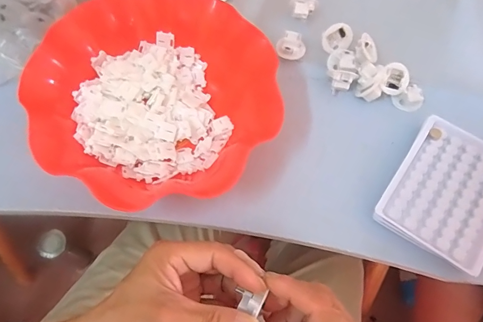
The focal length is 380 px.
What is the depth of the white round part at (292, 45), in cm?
41.8
